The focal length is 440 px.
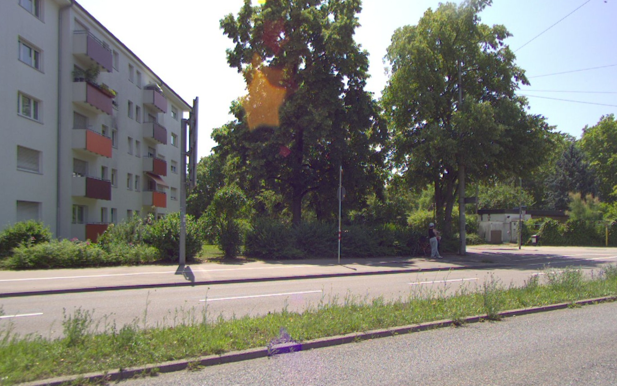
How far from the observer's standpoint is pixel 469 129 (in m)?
22.6

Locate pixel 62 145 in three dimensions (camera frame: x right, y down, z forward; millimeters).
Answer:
(-14136, -2617, 24893)

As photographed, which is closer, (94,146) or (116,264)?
(116,264)

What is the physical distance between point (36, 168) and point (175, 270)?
49.1ft

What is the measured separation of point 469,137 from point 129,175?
24238 mm

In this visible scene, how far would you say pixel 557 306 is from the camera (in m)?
7.85

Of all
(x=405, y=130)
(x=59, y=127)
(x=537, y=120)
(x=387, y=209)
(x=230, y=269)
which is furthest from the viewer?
(x=387, y=209)

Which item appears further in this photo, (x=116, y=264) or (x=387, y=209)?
(x=387, y=209)

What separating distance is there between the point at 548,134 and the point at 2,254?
25854mm

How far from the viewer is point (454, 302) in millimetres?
7379

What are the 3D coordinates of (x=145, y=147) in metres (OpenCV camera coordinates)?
(-13.78, -3.66, 36.97)

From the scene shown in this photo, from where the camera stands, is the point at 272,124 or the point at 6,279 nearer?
the point at 6,279

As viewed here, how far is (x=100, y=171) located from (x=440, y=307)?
28.0 meters

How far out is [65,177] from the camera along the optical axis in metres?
24.8

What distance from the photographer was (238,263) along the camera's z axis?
15.8 metres

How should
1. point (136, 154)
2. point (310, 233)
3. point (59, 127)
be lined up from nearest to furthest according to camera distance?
1. point (310, 233)
2. point (59, 127)
3. point (136, 154)

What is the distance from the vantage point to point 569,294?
28.1 ft

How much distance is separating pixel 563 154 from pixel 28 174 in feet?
248

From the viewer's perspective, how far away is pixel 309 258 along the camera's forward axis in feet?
60.0

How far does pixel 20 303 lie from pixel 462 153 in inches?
829

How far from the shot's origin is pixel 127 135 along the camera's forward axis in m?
33.6

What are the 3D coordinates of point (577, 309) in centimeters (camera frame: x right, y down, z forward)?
(452, 189, 749)

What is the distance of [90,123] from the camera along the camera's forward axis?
2790cm
